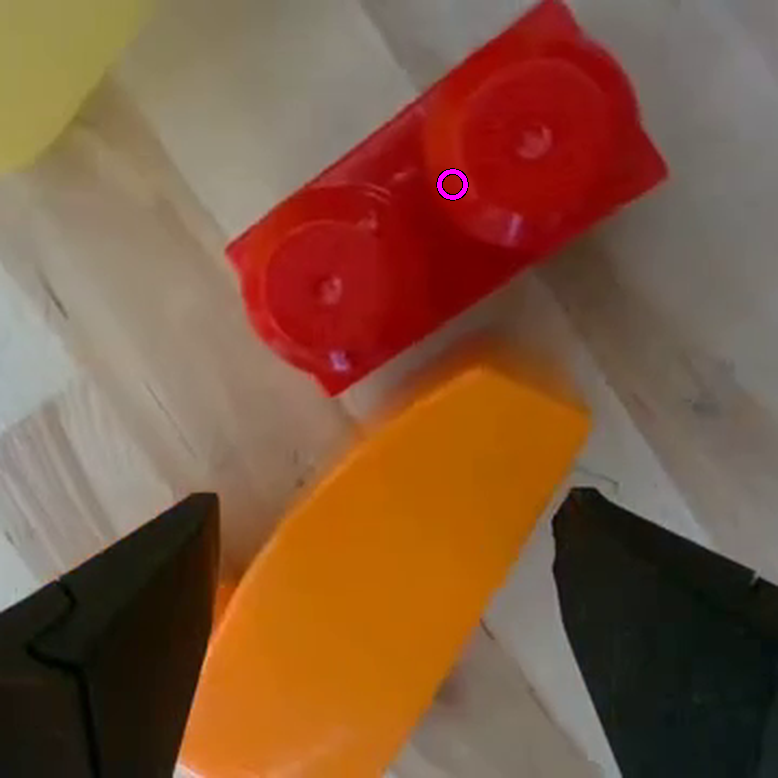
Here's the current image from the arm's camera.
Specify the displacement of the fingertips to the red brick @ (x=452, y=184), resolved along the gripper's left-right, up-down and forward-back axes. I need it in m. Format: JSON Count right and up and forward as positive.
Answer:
{"right_m": 0.007, "up_m": 0.050, "forward_m": -0.002}
